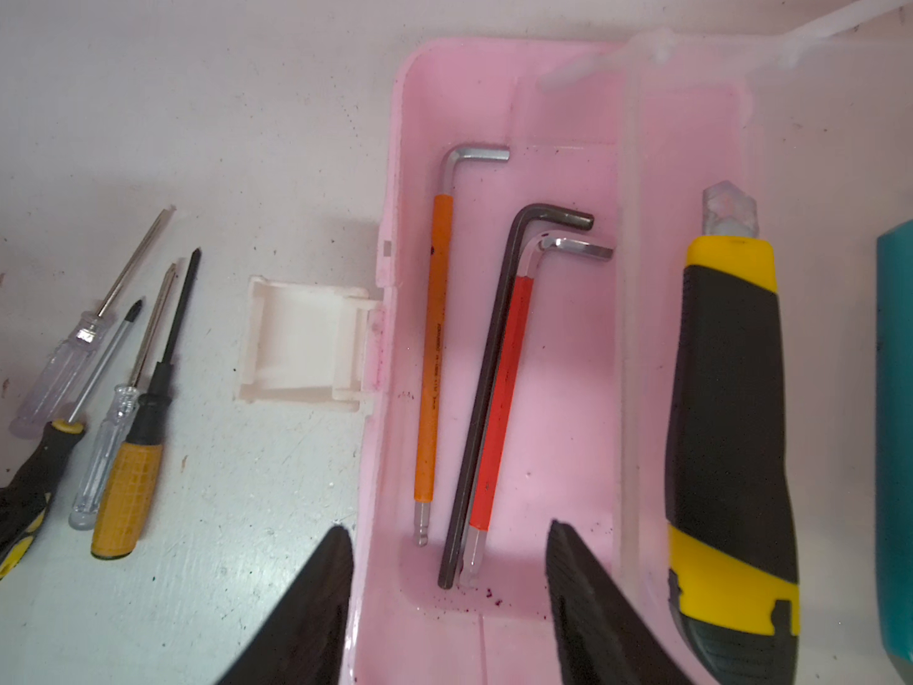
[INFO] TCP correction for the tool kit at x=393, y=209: 19 mm to the left, 43 mm up
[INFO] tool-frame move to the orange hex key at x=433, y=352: 3 mm to the left, 36 mm down, 135 mm forward
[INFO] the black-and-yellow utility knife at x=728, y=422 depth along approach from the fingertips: 47 mm
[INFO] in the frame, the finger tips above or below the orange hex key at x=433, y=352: Below
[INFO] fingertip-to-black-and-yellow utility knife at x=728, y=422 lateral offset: 99 mm to the right
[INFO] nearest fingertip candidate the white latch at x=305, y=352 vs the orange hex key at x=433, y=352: The white latch
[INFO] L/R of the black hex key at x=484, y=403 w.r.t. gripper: Right
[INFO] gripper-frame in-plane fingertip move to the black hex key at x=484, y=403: 25 mm to the right, 59 mm down
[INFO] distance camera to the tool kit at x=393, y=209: 180 mm
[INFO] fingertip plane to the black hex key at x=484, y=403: 121 mm
